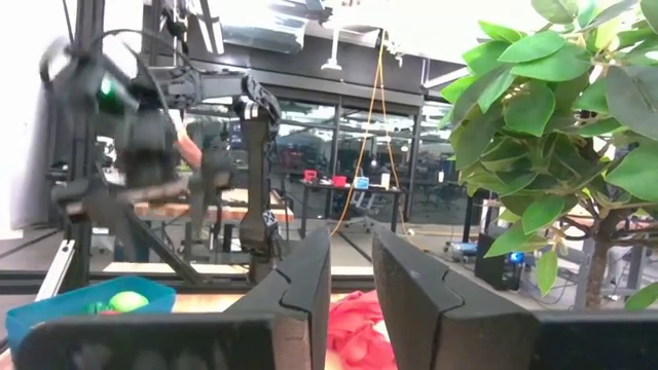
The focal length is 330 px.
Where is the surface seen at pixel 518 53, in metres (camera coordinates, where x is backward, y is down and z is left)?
(-0.166, -0.064, -0.096)

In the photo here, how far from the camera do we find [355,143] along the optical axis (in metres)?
4.66

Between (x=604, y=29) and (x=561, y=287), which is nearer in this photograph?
(x=604, y=29)

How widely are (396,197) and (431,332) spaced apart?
191.75 inches

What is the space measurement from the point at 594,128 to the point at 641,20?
4.7 centimetres

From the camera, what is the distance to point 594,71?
0.544 ft

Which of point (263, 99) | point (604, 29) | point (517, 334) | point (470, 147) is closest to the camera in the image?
point (517, 334)

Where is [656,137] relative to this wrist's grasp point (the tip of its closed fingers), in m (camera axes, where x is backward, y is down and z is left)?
(-0.020, -0.036, -0.118)

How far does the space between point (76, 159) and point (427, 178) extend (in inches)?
184.16

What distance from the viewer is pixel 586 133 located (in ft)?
0.51

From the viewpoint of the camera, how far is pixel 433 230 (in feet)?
16.44

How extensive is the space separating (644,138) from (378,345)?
1.518 feet

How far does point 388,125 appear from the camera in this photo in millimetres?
4696

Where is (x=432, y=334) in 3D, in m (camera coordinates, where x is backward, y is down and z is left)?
(-0.063, 0.029, -0.020)

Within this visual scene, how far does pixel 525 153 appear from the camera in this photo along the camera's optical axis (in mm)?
205

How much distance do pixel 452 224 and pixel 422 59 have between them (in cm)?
245.2

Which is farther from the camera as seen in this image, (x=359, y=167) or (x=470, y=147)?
(x=359, y=167)

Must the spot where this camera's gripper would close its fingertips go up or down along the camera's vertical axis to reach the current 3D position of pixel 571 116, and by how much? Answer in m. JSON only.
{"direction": "up", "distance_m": 0.052}

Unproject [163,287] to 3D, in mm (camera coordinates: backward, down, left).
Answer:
(-558, 175, 274)

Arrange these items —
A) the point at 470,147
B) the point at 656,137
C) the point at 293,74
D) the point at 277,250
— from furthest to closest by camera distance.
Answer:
the point at 293,74 → the point at 277,250 → the point at 470,147 → the point at 656,137

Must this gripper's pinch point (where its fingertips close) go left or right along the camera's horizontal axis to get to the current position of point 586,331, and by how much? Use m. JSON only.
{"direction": "right", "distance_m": 0.018}

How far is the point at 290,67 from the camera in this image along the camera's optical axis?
14.451ft

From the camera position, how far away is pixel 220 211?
1655mm

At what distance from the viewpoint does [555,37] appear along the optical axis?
167 millimetres

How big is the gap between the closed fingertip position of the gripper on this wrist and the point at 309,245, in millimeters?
25

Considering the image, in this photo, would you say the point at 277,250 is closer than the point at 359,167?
Yes

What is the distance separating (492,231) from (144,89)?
12.184 ft
